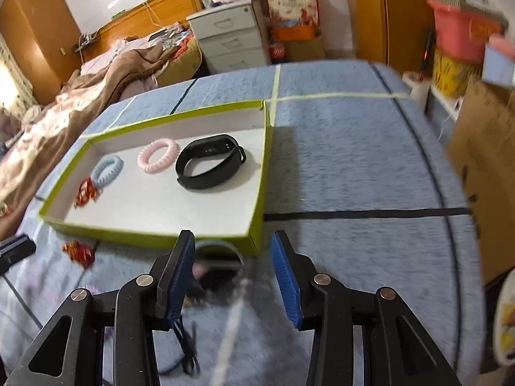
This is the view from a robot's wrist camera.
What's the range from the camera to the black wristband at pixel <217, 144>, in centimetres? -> Approximately 21.6 centimetres.
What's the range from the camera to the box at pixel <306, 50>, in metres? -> Approximately 1.272 metres.
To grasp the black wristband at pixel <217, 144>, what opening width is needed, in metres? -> Approximately 0.068 metres.
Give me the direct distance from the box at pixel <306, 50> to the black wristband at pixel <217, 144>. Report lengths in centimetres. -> Approximately 144.3 centimetres.
